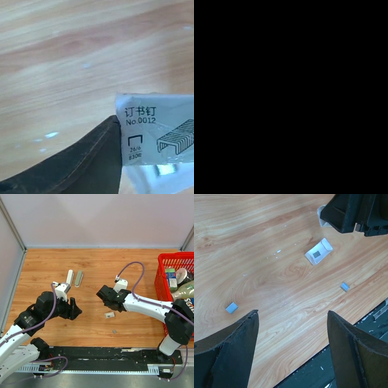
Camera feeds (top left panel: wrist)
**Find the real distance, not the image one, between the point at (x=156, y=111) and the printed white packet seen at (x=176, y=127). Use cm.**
The distance of the point at (x=156, y=111) from the printed white packet seen at (x=176, y=127) is about 1 cm.

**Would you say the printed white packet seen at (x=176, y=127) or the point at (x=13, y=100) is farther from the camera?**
Of the printed white packet seen at (x=176, y=127) and the point at (x=13, y=100), the more distant from the viewpoint is the point at (x=13, y=100).

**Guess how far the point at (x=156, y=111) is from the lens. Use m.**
Measured from the camera, the point at (x=156, y=111) is 0.14 m away.

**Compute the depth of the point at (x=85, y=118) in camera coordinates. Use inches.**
Along the camera's viewing axis, the point at (x=85, y=118) is 9 in out.

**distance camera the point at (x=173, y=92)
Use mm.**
The point at (x=173, y=92) has a depth from the camera of 210 mm.

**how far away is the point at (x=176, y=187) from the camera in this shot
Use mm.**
The point at (x=176, y=187) has a depth from the camera of 220 mm.

